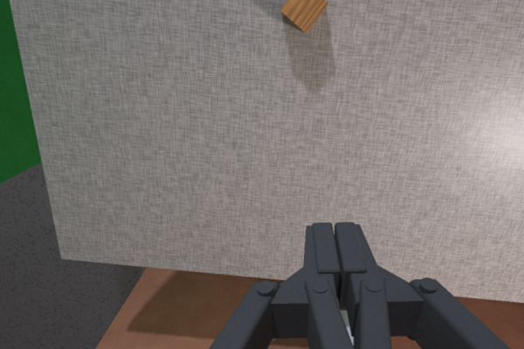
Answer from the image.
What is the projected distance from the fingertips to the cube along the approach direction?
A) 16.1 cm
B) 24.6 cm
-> B
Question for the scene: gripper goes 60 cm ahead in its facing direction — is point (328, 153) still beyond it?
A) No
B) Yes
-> A
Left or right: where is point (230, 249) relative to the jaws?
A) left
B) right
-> A
